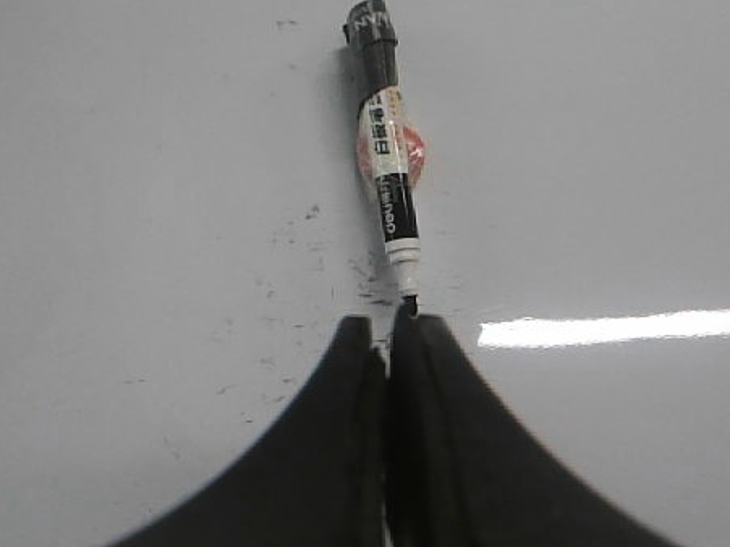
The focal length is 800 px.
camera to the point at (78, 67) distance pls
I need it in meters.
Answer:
Roughly 0.370 m
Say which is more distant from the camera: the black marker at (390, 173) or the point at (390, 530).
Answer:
The black marker at (390, 173)
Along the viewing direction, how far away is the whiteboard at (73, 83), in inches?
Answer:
Roughly 14.5 in
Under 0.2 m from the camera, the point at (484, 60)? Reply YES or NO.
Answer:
NO
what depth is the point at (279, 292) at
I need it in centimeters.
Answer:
Roughly 34.9 cm
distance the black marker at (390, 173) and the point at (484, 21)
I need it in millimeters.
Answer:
Roughly 92 mm
